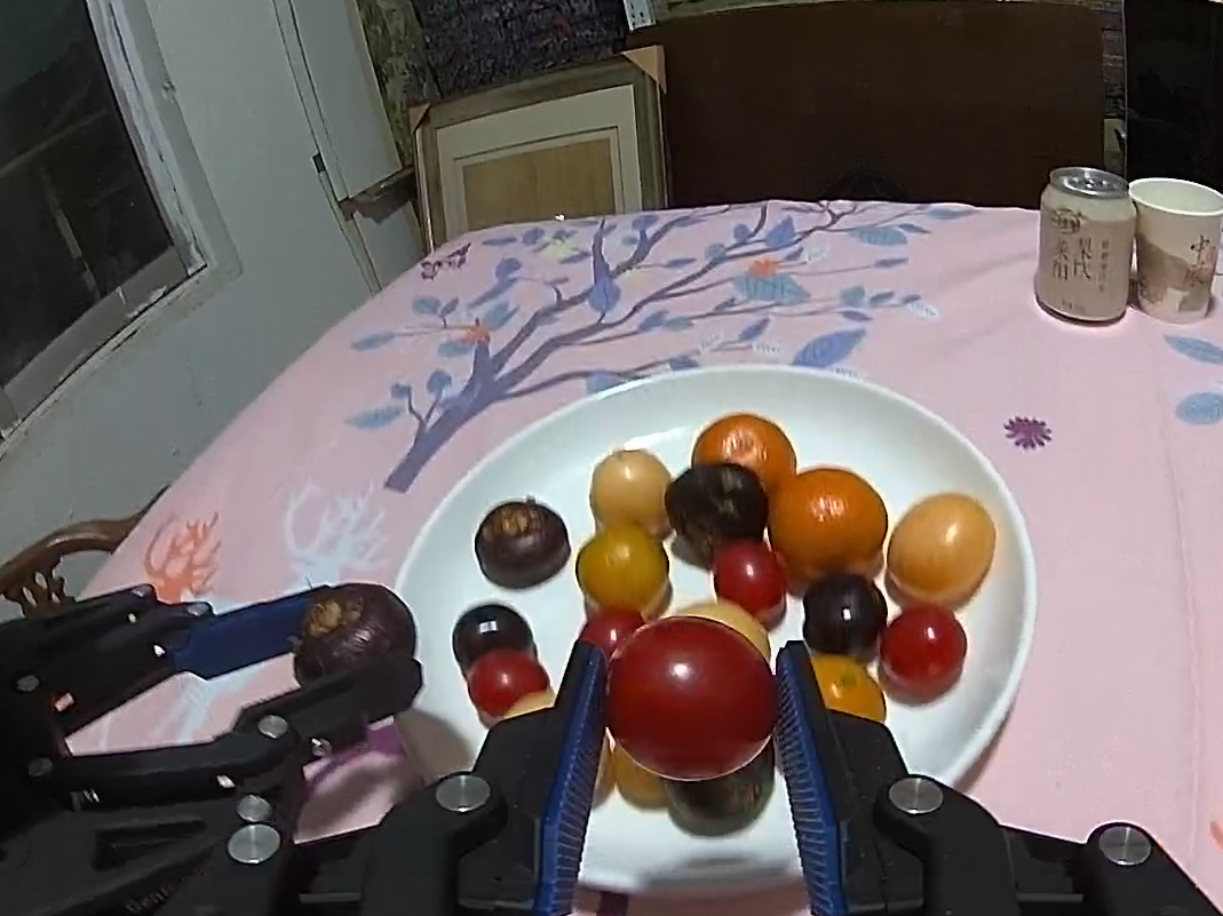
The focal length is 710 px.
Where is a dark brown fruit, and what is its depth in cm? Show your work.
Location: (518, 543)
Edges: (476, 555), (566, 532)
Apparent span = sqrt((566 - 476)**2 + (555 - 532)**2) = 93 px
Actual span ~ 4.2 cm
Distance = focal length * actual span / apparent span = 710 * 4.2 / 93 = 32.1 cm
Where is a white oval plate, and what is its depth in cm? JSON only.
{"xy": [836, 420], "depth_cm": 33.4}
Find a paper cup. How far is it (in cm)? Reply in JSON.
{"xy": [1192, 239], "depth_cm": 33.6}
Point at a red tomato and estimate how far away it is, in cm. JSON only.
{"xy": [690, 703], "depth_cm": 10.8}
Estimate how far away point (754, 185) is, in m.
1.290
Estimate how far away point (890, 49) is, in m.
1.038
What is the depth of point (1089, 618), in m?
0.247
